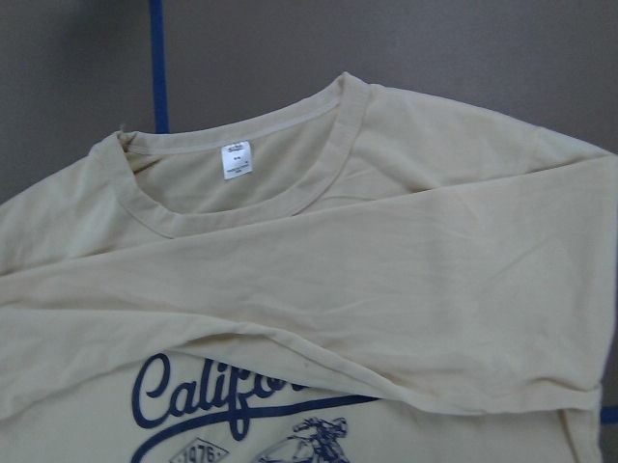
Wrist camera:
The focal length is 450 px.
I need the actual distance from the spot at pixel 216,105 to the spot at pixel 422,77, not the on-screen one.

That's roughly 14.6 centimetres.

What's the depth of the spot at pixel 216,105 in this frame?

Roughly 32.3 centimetres.

distance camera the spot at pixel 585,212

It's roughly 26.6 centimetres from the lens.

How far does the spot at pixel 585,212 sit from the spot at pixel 457,220?

Just about 7.4 centimetres.

